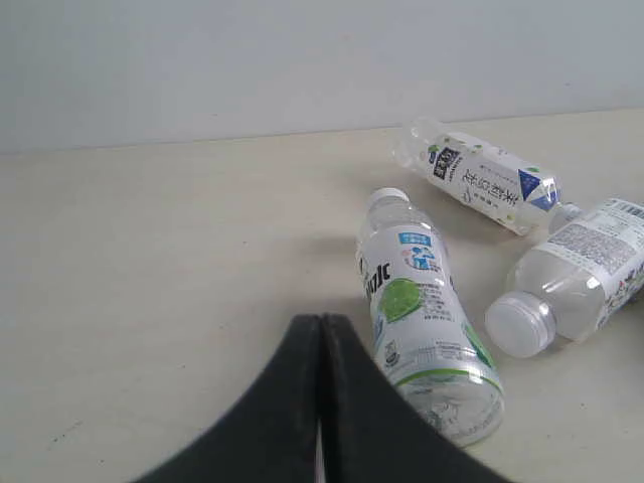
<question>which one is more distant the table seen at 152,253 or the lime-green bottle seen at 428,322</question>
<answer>table</answer>
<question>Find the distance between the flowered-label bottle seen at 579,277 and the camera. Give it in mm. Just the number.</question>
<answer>330</answer>
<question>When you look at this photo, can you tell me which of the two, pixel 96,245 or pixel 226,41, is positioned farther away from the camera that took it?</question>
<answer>pixel 226,41</answer>
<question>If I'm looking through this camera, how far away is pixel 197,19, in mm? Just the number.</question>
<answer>597</answer>
